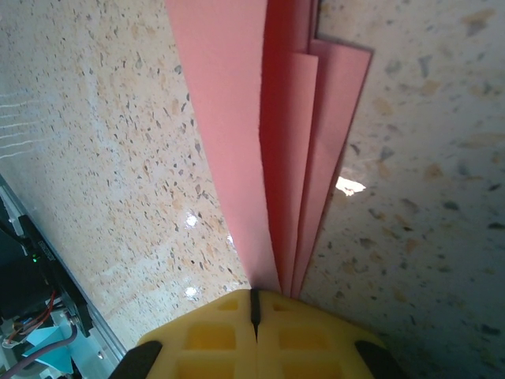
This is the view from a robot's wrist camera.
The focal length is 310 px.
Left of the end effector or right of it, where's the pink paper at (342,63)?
right
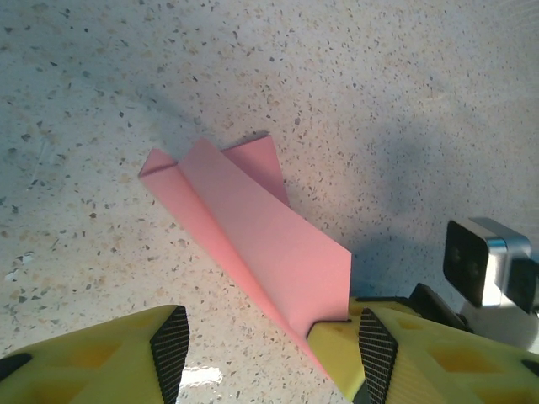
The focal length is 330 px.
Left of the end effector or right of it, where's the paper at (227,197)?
left
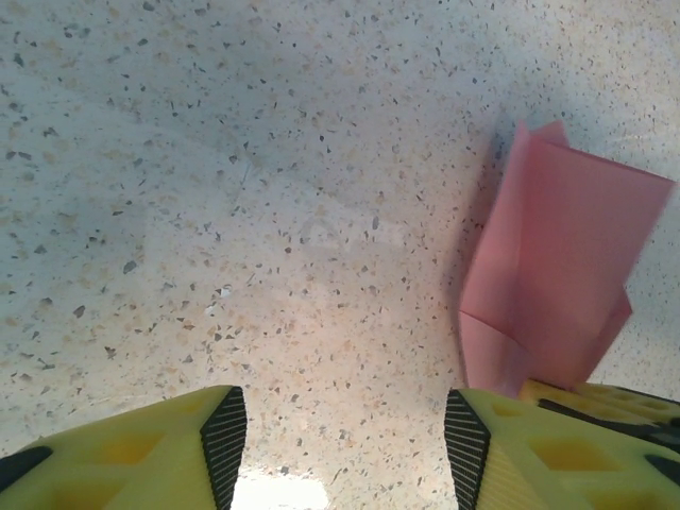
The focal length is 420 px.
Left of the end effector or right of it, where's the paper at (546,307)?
right
